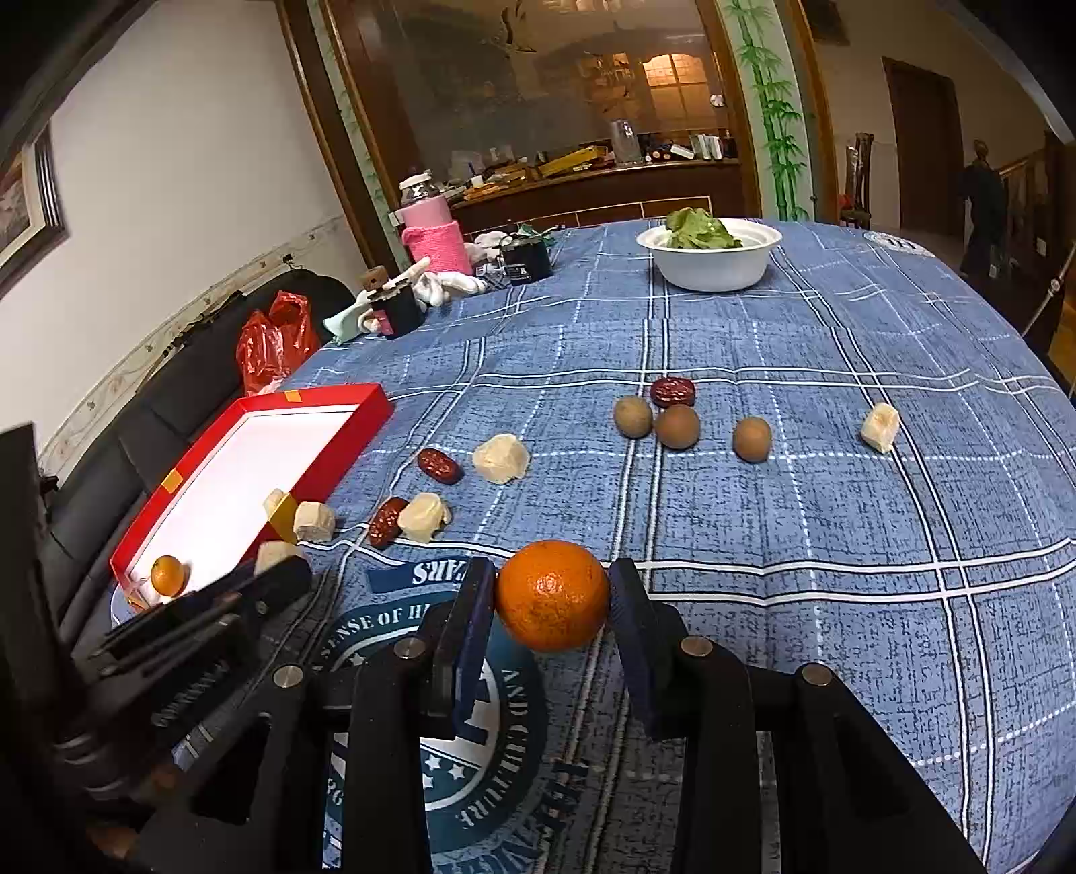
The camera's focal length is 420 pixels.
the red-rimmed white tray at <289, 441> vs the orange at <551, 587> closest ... orange
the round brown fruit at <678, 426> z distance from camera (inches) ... 8
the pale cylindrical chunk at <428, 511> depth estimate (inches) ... 8
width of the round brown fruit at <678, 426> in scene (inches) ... 1
